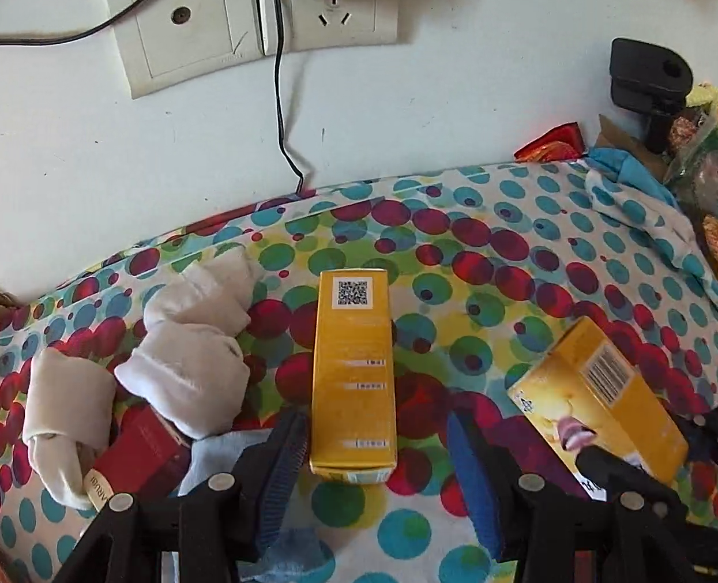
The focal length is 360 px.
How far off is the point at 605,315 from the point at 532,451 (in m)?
0.111

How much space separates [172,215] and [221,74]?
111 millimetres

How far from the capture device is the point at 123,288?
21.6 cm

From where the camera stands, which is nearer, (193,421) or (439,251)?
(193,421)

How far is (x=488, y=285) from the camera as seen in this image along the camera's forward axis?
0.685ft

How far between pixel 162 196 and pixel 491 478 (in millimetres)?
255

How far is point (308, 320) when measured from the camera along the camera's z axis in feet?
0.646

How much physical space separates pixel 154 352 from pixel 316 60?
187mm

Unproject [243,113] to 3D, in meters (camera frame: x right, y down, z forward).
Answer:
(-0.075, -0.115, 0.198)

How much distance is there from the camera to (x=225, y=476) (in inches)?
2.91

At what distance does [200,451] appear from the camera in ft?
0.380

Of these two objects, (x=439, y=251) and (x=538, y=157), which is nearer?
(x=439, y=251)

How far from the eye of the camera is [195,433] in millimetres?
127

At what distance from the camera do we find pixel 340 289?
0.148 metres

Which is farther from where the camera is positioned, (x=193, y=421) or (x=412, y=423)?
(x=412, y=423)

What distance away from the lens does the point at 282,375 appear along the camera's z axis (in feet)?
0.582

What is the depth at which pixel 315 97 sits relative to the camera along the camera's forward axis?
0.207 m

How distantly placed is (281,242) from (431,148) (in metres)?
0.142

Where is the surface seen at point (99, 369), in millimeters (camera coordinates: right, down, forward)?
(-143, 39, 153)

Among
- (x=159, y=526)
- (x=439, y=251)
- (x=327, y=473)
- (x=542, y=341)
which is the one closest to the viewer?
(x=159, y=526)

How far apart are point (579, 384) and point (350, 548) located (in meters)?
0.119

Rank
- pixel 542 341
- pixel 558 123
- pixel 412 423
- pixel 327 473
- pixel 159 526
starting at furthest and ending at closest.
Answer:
1. pixel 558 123
2. pixel 542 341
3. pixel 412 423
4. pixel 327 473
5. pixel 159 526

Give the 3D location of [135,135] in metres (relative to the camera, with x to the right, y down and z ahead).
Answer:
(-0.143, -0.102, 0.178)
